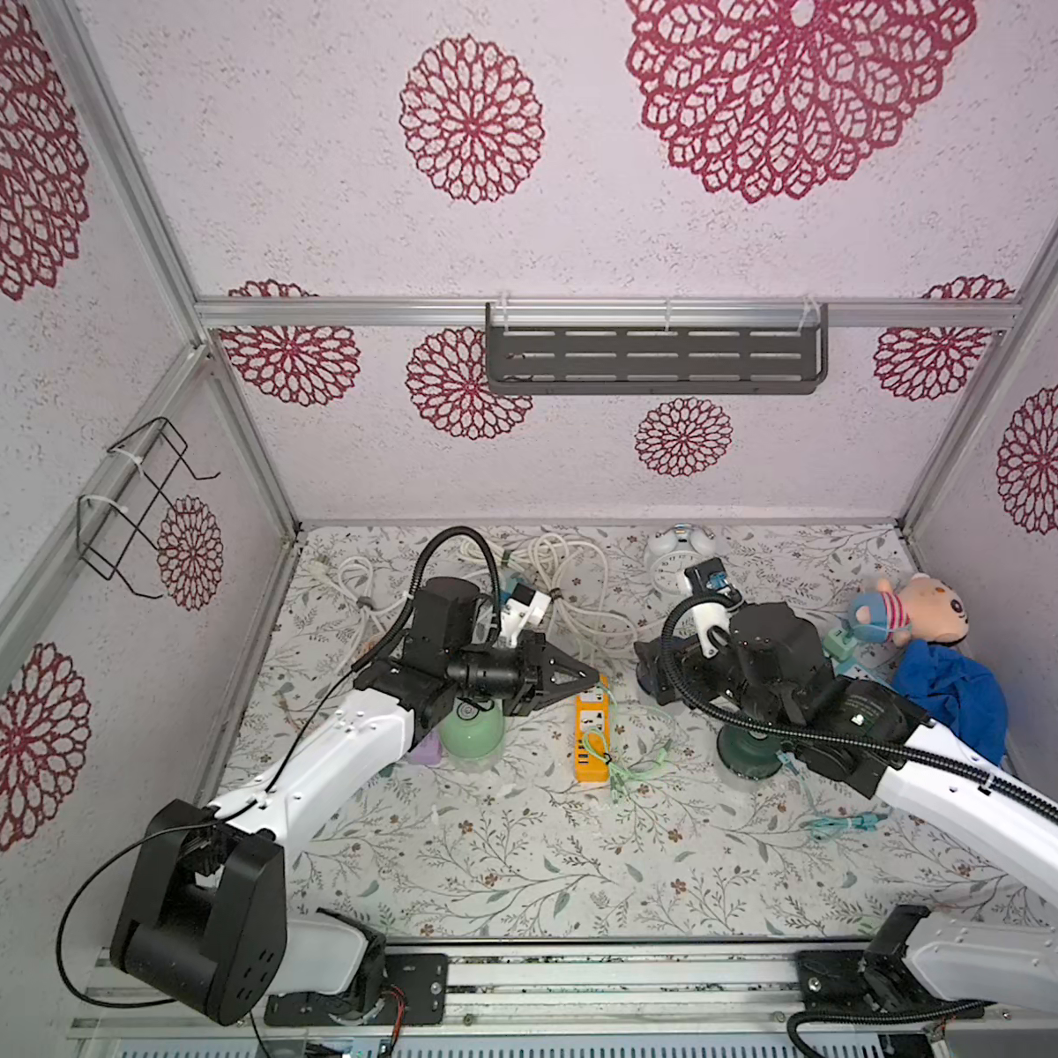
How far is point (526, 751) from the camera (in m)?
0.947
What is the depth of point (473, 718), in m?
0.861
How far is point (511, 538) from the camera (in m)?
1.224
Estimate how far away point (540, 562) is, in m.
1.137
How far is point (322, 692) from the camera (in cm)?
101.0
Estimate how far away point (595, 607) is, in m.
1.113
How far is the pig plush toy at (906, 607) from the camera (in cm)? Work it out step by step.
Edges: (847, 607), (965, 607)
Physical size ≈ 17.4 cm
Size in pixels = 965 − 847 = 118 px
Focal length ≈ 660 px
Distance = focal length × physical size / size in pixels = 660 × 17.4 / 118 = 97.3 cm
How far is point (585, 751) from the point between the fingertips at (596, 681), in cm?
18.5
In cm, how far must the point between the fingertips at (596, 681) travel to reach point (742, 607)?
21.5
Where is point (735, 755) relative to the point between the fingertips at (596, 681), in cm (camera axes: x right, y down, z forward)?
18.4, 10.9, 8.8
